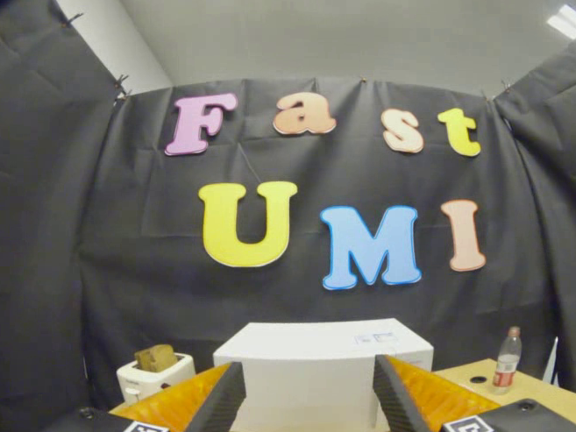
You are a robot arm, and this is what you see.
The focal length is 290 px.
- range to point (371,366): 17.3 inches
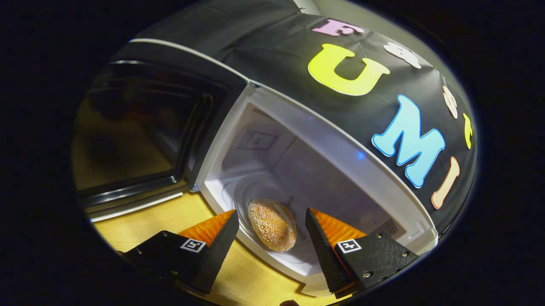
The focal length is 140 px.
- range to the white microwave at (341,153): 4.2 inches
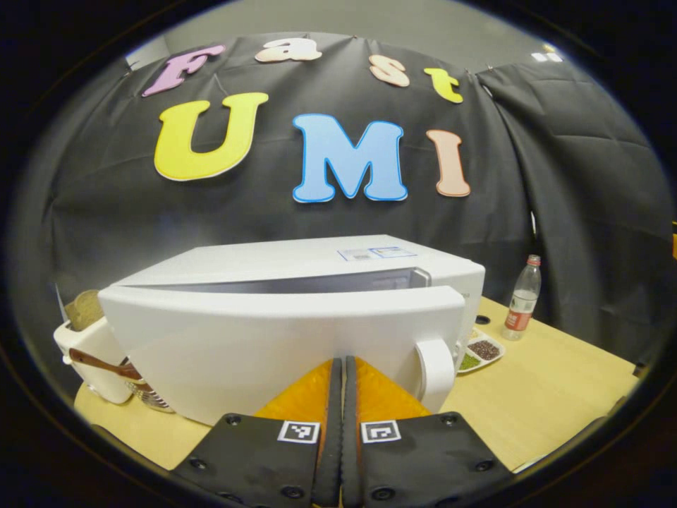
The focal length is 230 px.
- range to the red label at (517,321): 15.2 inches
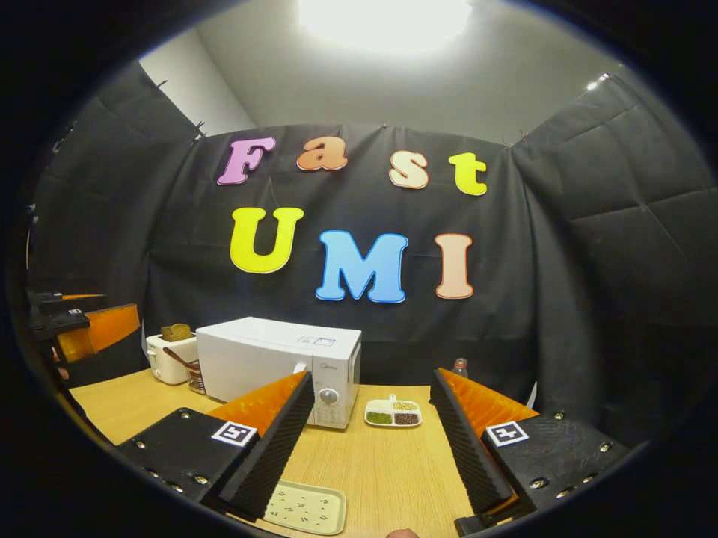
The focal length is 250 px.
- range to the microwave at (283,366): 18.3 inches
